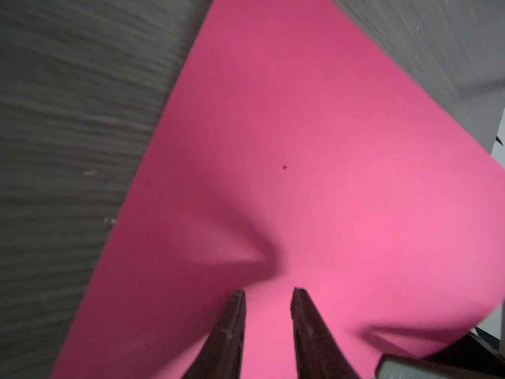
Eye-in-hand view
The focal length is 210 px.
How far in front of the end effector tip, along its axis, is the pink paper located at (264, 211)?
1.4 cm
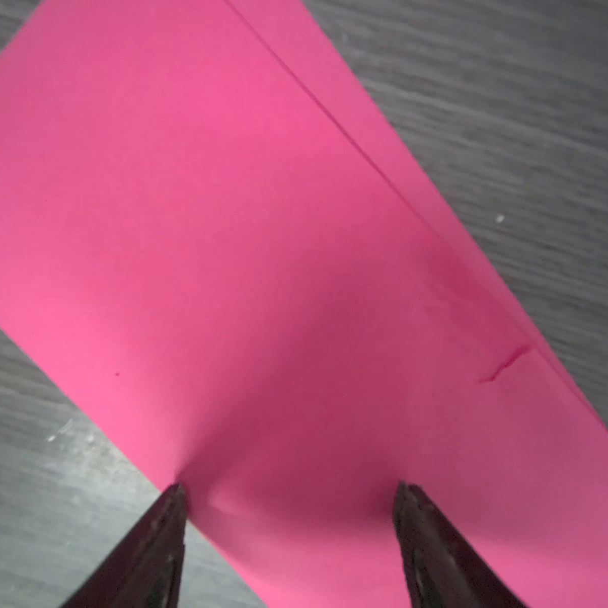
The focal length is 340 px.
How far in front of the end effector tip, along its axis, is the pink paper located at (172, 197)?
2.5 cm
